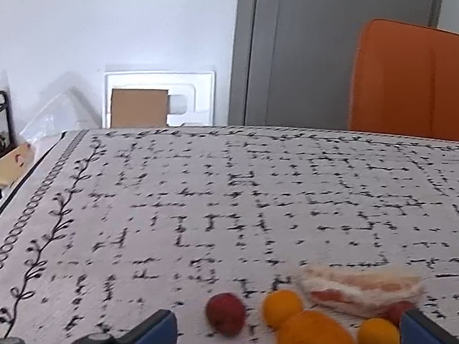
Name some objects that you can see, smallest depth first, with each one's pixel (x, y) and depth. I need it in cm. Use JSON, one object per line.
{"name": "dark red fruit", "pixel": [225, 312], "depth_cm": 22.3}
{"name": "orange fruit", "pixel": [278, 306], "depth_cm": 23.3}
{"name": "dark red fruit", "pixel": [393, 313], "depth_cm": 24.0}
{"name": "raw bacon piece", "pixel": [371, 293], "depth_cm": 25.1}
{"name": "white plastic bag", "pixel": [66, 111], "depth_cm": 136.6}
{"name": "brown cardboard box", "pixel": [130, 108], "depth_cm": 154.4}

